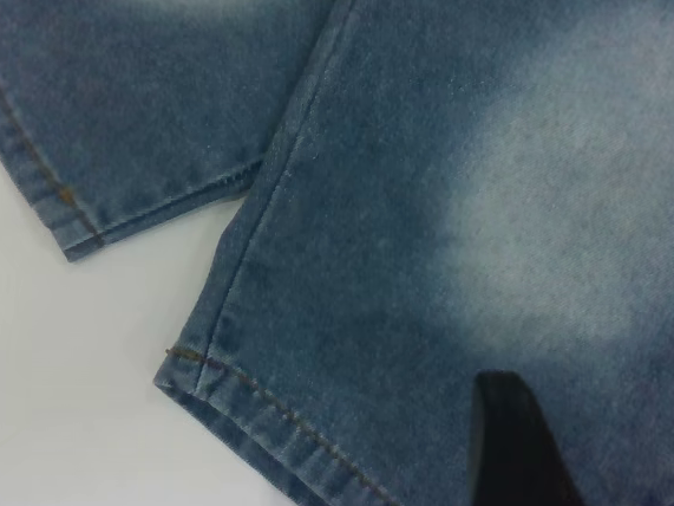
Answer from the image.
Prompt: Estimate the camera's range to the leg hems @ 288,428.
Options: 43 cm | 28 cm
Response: 28 cm

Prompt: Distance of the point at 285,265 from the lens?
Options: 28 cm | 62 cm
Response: 28 cm

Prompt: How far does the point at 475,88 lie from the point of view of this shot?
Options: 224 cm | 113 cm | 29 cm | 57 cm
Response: 29 cm

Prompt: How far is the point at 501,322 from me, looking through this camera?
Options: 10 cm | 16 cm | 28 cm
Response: 28 cm

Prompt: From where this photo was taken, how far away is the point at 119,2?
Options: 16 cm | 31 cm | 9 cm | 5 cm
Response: 31 cm

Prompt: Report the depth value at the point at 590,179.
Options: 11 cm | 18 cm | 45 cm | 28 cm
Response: 28 cm

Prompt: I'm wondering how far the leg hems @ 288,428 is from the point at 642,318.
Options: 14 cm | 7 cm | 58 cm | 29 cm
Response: 14 cm

